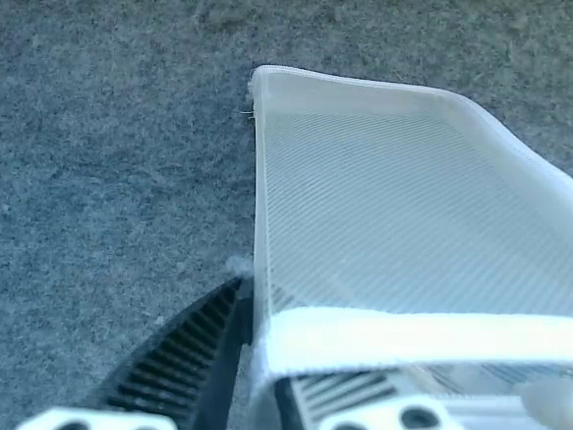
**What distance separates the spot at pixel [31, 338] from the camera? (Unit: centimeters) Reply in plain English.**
Somewhere near 24.7 cm.

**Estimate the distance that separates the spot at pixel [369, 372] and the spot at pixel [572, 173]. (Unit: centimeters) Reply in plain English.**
Around 24.8 cm, point to point.

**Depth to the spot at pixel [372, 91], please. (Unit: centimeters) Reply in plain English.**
Depth: 27.3 cm.

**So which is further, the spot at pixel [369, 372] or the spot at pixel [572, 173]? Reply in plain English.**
Looks like the spot at pixel [572, 173].

